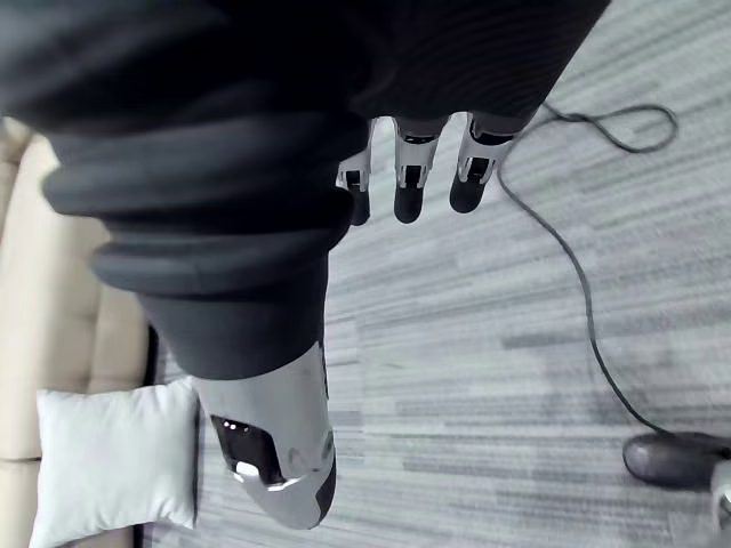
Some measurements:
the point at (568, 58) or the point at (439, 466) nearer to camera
The nearer to the camera, of the point at (568, 58) and the point at (439, 466), is the point at (568, 58).
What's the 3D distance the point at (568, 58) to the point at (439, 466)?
The vector from the point at (568, 58) to the point at (439, 466) has a length of 67.2 cm.
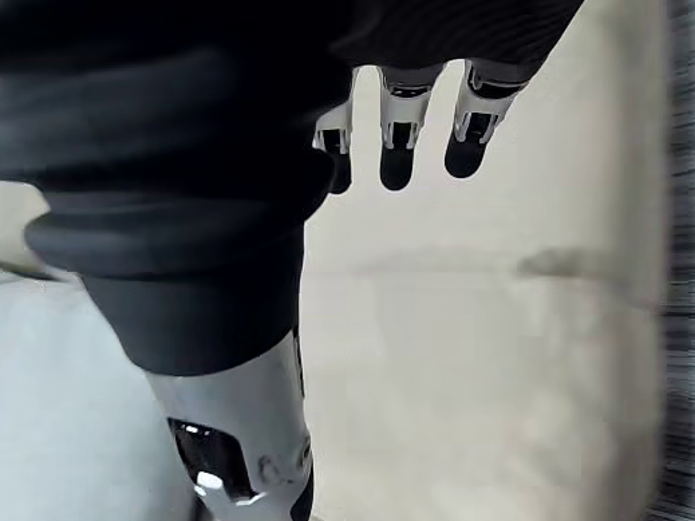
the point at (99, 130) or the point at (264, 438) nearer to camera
The nearer to the camera, of the point at (99, 130) and the point at (264, 438), is the point at (99, 130).
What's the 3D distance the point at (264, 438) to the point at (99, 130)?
The vector from the point at (264, 438) to the point at (99, 130) has a length of 5.1 cm.
